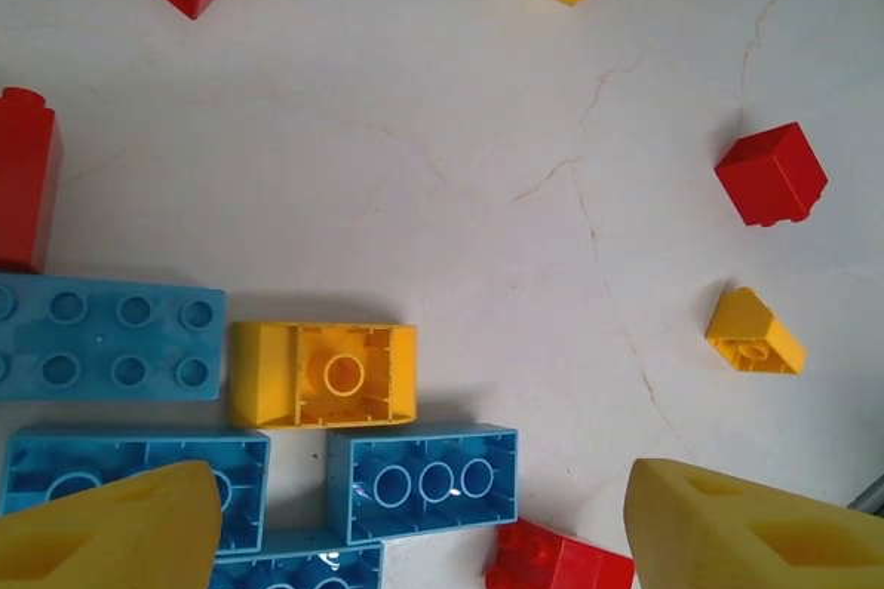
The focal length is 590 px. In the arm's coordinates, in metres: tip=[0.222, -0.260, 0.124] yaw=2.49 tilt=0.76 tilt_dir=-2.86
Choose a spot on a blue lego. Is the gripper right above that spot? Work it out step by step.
Blue lego: pixel (33, 337)
Spot straight below the gripper: (273, 432)
Gap right in the image ≈ -0.061 m
Gap up in the image ≈ 0.027 m
Image right, in the arm's axes = (cos(yaw), sin(yaw)) = (cos(2.49), sin(2.49)) = (-0.795, 0.606)
Image up, in the arm's axes = (-sin(yaw), cos(yaw)) = (-0.606, -0.795)
Move = gap right × image right + gap up × image up = -0.061 × (-0.795, 0.606) + 0.027 × (-0.606, -0.795) = (0.032, -0.058) m
Goal = tip + move = (0.222, -0.260) + (0.032, -0.058) = (0.254, -0.318) m
Distance to move = √(0.032² + (-0.058)²) = 0.066 m
Lined up (within 0.02 m)? 0.066 ≥ 0.02, so no
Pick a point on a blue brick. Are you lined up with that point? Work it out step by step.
Blue brick: pixel (52, 463)
Spot straight below the gripper: (273, 432)
Gap right in the image ≈ -0.055 m
Gap up in the image ≈ -0.004 m
Image right, in the arm's axes = (cos(yaw), sin(yaw)) = (cos(2.49), sin(2.49)) = (-0.795, 0.606)
Image up, in the arm's axes = (-sin(yaw), cos(yaw)) = (-0.606, -0.795)
Move = gap right × image right + gap up × image up = -0.055 × (-0.795, 0.606) + (-0.004) × (-0.606, -0.795) = (0.046, -0.030) m
Goal = tip + move = (0.222, -0.260) + (0.046, -0.030) = (0.268, -0.290) m
Distance to move = √(0.046² + (-0.030)²) = 0.055 m
Lined up (within 0.02 m)? 0.055 ≥ 0.02, so no
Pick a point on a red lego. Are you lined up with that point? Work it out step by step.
Red lego: pixel (556, 582)
Spot straight below the gripper: (273, 432)
Gap right in the image ≈ 0.096 m
Gap up in the image ≈ -0.056 m
Image right, in the arm's axes = (cos(yaw), sin(yaw)) = (cos(2.49), sin(2.49)) = (-0.795, 0.606)
Image up, in the arm's axes = (-sin(yaw), cos(yaw)) = (-0.606, -0.795)
Move = gap right × image right + gap up × image up = 0.096 × (-0.795, 0.606) + (-0.056) × (-0.606, -0.795) = (-0.042, 0.103) m
Goal = tip + move = (0.222, -0.260) + (-0.042, 0.103) = (0.180, -0.157) m
Distance to move = √((-0.042)² + 0.103²) = 0.111 m
Lined up (within 0.02 m)? 0.111 ≥ 0.02, so no
